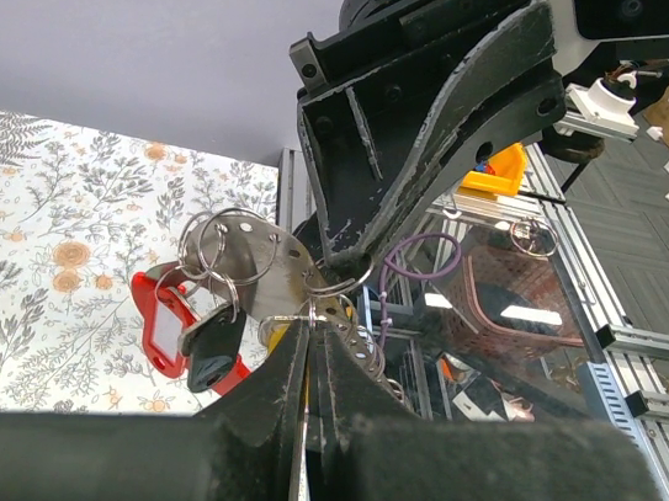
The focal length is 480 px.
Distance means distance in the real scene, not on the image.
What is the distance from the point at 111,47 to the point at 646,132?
3.983 metres

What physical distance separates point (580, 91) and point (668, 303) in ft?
4.767

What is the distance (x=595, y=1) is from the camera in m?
0.190

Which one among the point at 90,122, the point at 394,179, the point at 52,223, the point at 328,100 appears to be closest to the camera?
the point at 394,179

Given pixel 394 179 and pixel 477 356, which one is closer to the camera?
pixel 394 179

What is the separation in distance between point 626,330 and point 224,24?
755 millimetres

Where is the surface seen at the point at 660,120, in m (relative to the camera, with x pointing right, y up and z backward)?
(2.359, 0.942, -3.551)

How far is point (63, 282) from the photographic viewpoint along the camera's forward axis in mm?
531

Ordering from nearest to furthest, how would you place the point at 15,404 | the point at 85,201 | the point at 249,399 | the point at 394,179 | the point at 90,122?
the point at 249,399, the point at 394,179, the point at 15,404, the point at 85,201, the point at 90,122

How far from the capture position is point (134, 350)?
503mm

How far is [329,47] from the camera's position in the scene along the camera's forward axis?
198 mm

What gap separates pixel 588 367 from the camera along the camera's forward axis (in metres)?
0.701

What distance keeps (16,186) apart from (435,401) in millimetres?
595

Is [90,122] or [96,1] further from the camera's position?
[90,122]

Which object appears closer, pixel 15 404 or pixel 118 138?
pixel 15 404

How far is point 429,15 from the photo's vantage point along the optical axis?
18.3 cm

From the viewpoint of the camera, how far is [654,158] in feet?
11.015

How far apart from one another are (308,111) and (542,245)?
30.40 inches

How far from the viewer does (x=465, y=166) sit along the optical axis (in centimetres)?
18.7

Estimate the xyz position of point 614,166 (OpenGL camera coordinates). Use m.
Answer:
(1.755, 0.524, -3.067)

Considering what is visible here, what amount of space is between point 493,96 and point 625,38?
0.058 m

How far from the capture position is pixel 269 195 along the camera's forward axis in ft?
2.409

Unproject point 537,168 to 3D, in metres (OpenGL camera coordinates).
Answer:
(0.440, 0.178, -1.057)
